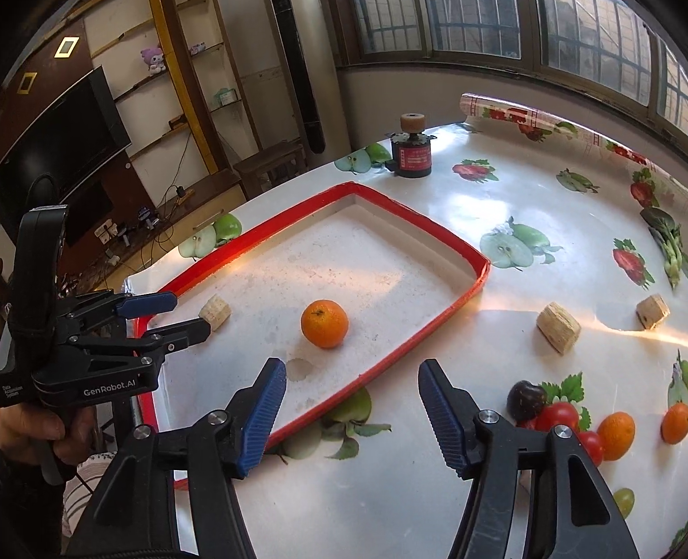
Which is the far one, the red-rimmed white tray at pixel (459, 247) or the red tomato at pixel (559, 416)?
The red-rimmed white tray.
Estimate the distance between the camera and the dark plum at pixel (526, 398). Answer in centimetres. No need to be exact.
13 cm.
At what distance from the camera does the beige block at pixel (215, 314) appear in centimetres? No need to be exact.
22 cm.
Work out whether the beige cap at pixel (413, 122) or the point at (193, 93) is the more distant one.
The point at (193, 93).
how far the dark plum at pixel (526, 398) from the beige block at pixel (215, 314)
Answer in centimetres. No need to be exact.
25 cm.
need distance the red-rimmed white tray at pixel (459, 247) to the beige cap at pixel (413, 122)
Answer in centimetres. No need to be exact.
20 cm.
